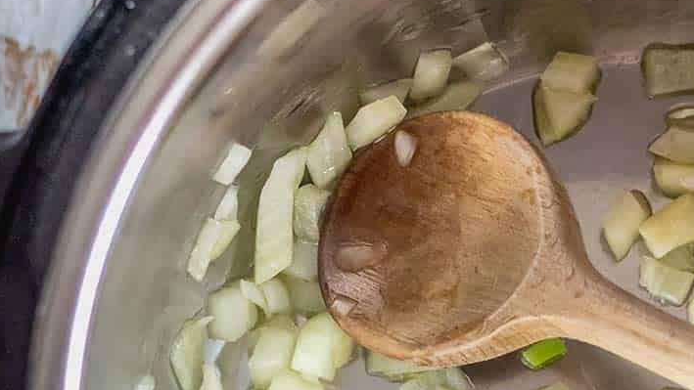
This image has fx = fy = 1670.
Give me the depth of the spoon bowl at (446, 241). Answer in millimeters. about 345 mm
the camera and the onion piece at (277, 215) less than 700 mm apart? yes
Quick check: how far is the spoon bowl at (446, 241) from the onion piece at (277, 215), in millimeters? about 36 mm
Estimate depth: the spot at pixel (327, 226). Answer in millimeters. about 354 mm
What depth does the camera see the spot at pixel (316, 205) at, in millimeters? about 357 mm
